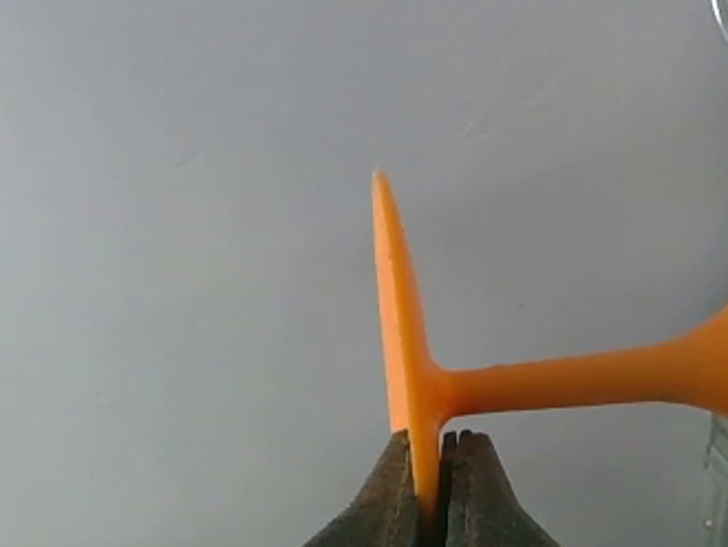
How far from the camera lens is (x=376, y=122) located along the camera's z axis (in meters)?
0.57

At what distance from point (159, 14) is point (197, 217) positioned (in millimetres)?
125

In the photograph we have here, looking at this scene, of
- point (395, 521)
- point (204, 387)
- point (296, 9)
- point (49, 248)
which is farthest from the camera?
point (204, 387)

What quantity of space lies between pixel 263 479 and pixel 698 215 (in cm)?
37.9

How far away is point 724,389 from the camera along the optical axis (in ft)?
0.46

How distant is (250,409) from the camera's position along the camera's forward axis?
25.13 inches

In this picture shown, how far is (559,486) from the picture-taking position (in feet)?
2.26

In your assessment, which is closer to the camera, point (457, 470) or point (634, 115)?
point (457, 470)

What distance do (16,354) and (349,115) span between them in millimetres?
273

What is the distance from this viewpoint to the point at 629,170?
1.953 ft

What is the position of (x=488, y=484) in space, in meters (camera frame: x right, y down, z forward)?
(0.017, 0.028, 0.112)

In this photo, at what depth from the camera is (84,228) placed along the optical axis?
582 millimetres

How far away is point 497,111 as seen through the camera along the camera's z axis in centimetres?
57.6

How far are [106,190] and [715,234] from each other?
1.385 ft

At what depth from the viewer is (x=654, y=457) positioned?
688 mm

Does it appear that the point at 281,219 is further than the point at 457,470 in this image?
Yes

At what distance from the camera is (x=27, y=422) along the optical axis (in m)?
0.63

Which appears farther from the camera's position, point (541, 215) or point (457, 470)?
point (541, 215)

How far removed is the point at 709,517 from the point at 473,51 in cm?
43.4

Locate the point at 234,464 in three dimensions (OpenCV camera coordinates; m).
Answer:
(-0.095, 0.142, 0.654)

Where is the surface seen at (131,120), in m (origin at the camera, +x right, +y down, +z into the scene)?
(-0.140, -0.093, 0.562)

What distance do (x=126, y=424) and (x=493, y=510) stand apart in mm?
568

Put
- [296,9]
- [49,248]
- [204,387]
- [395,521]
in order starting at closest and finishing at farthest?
[395,521] → [296,9] → [49,248] → [204,387]
